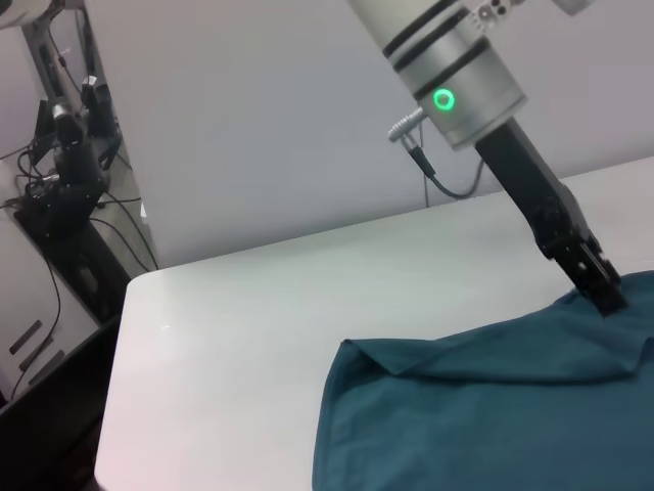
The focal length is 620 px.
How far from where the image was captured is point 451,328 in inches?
23.80

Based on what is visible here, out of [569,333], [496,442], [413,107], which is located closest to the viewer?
[496,442]

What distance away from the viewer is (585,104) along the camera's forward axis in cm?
89.3

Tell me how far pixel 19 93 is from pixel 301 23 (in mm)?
1489

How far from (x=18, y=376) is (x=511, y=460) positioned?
5.500 ft

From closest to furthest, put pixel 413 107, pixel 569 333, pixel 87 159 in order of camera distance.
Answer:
1. pixel 569 333
2. pixel 413 107
3. pixel 87 159

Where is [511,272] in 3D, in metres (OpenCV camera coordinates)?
(0.197, 0.027, 0.687)

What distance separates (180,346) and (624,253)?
49.1 centimetres

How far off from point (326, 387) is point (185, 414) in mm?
127

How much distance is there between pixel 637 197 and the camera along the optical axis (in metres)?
0.812

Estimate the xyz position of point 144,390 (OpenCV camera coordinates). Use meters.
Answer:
(-0.179, 0.135, 0.593)

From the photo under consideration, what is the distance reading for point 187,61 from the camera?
0.772m

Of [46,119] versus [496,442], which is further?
[46,119]

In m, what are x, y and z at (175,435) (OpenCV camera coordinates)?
(-0.133, 0.158, 0.525)

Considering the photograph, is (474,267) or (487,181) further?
(487,181)

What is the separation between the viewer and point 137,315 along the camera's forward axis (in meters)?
0.736

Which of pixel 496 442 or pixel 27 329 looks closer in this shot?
pixel 496 442

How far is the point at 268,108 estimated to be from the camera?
0.812 meters

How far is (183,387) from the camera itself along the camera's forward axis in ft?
1.926

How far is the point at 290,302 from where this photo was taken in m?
0.706

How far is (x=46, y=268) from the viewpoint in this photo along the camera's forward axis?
1751 millimetres

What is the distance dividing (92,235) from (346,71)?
1.290m

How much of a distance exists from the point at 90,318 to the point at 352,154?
1.274 metres
